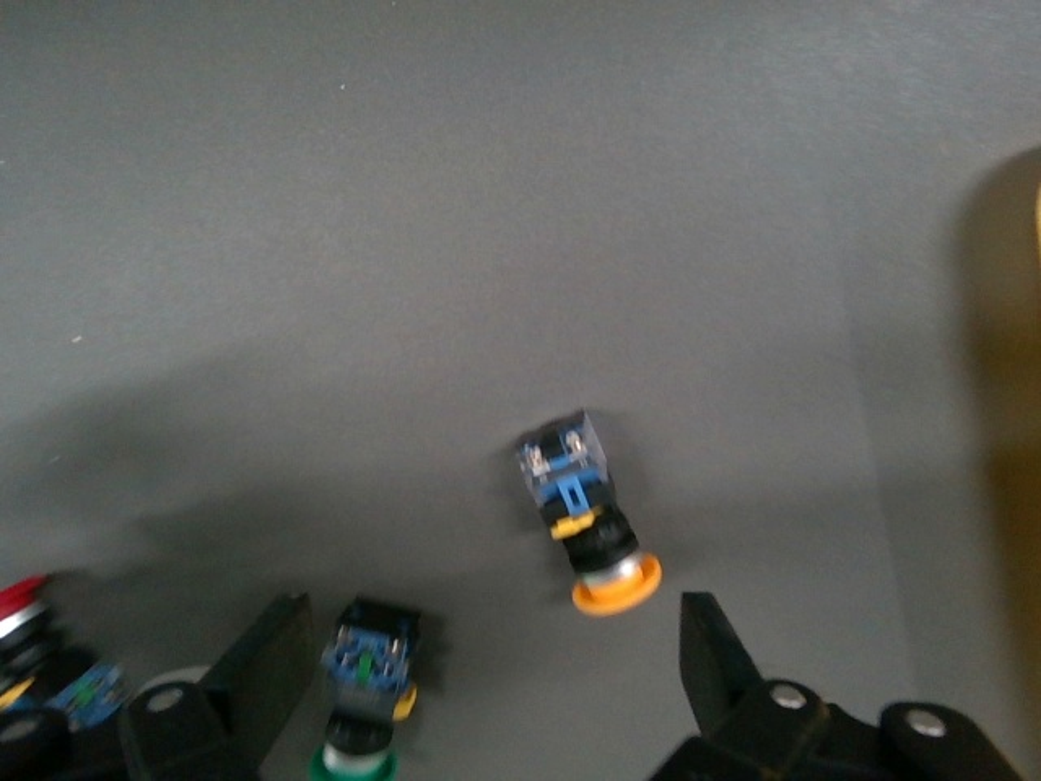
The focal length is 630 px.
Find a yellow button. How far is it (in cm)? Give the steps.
Location: (592, 545)
Edge pixels: (550, 422), (627, 609)
Size in the image = √((627 − 550)² + (609 − 422)²) = 202 px
Actual size ≈ 8.0 cm
Distance = focal length × actual size ÷ size in the image = 630 × 8.0 ÷ 202 = 25.0 cm
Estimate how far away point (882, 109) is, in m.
0.246
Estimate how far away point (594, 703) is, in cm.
29.6
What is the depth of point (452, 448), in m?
0.282
